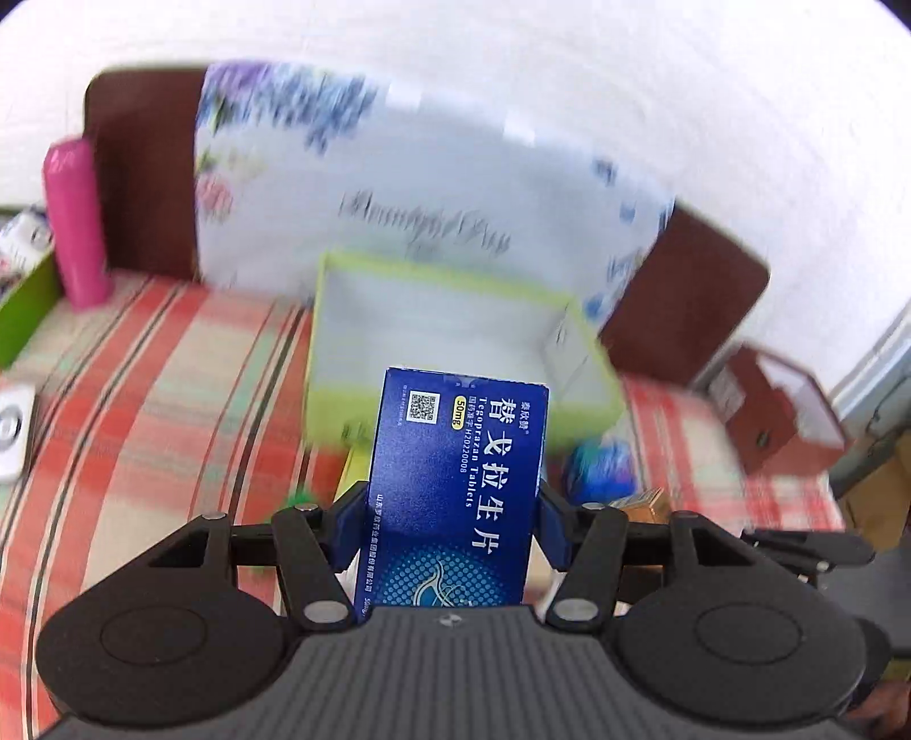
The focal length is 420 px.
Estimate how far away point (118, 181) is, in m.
0.315
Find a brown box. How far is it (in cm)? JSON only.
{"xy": [780, 410], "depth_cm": 45.3}
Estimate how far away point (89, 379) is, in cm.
29.7
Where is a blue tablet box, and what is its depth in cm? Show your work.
Pixel: (456, 490)
Endpoints: (368, 488), (535, 509)
Apparent size = sqrt((535 - 368)**2 + (509 - 488)**2) = 168 px
Physical size ~ 5.3 cm
Depth = focal length * physical size / apparent size = 420 * 5.3 / 168 = 13.2 cm
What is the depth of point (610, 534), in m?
0.085
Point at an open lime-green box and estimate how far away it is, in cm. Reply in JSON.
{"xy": [456, 325], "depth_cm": 46.9}
